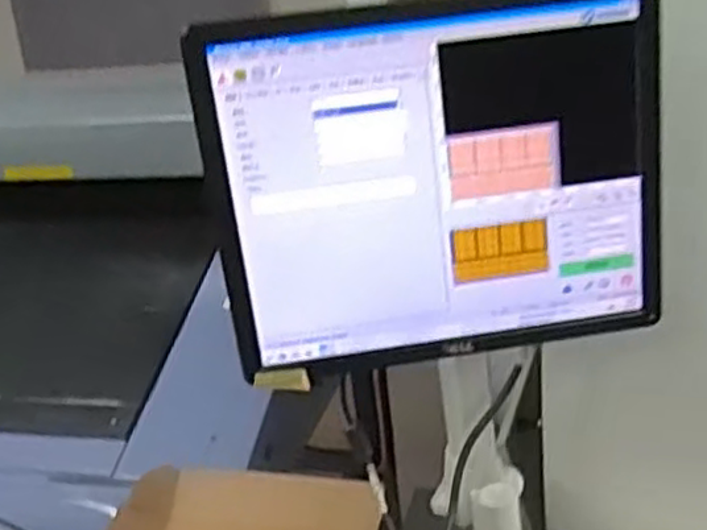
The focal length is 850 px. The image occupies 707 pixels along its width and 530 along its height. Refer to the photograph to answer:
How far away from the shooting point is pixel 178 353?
1447 millimetres

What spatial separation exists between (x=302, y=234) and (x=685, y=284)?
1.447ft

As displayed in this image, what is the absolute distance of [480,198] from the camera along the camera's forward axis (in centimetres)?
69.1

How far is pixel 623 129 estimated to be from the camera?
0.679 meters

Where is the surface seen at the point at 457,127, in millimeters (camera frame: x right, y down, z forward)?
(83, -111, 673)

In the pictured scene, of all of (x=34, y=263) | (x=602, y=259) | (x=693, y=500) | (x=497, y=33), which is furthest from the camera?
(x=34, y=263)

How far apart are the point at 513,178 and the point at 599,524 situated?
1.516 ft

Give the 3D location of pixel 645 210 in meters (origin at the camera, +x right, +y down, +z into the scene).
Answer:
(0.247, -0.046, 0.700)

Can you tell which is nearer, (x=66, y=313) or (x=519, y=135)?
(x=519, y=135)

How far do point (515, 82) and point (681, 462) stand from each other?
489 mm

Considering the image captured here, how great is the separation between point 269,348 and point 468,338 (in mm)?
171

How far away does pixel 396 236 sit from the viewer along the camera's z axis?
702mm

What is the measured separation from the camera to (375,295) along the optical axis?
0.718 meters

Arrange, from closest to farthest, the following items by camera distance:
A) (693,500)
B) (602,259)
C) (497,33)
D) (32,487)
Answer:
(497,33), (602,259), (693,500), (32,487)

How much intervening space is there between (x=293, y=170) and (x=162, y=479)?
762 millimetres

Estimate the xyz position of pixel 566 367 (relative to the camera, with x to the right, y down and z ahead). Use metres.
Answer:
(0.239, 0.115, 0.938)

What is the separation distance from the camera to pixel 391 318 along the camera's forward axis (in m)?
0.725

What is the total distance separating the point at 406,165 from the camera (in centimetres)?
67.9

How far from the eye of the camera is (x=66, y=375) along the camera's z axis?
6.470ft

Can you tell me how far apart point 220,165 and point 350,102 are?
113mm

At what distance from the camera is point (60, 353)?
1984 mm

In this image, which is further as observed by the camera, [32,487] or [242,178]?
[32,487]

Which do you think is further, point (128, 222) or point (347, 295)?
point (128, 222)
